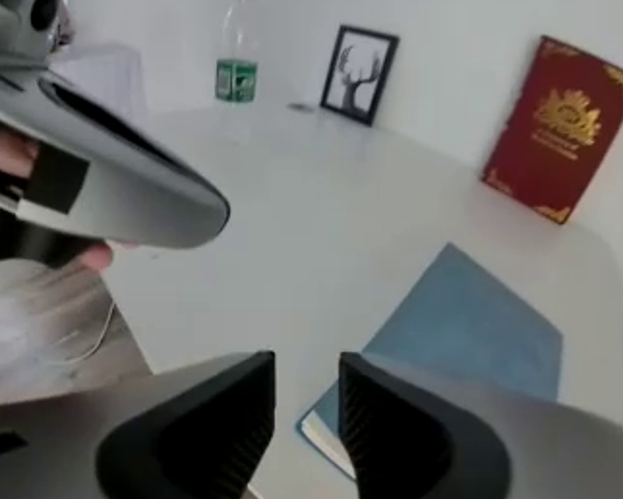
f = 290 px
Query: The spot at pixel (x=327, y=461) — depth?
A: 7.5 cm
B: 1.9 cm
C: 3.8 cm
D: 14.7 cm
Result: D
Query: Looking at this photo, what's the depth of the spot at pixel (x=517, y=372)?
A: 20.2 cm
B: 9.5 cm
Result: A
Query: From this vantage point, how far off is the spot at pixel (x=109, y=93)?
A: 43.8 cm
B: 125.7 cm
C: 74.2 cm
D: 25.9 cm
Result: B
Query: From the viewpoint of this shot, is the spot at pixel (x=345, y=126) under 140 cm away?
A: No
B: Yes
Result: B
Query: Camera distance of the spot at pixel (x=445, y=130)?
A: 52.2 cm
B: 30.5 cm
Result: A
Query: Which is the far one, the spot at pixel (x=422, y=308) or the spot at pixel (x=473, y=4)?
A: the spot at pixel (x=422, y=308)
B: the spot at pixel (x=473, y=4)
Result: B
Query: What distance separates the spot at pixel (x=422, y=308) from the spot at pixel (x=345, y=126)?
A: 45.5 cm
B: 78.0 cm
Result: A
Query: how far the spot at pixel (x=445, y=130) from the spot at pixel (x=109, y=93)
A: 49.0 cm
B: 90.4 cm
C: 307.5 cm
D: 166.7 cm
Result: D
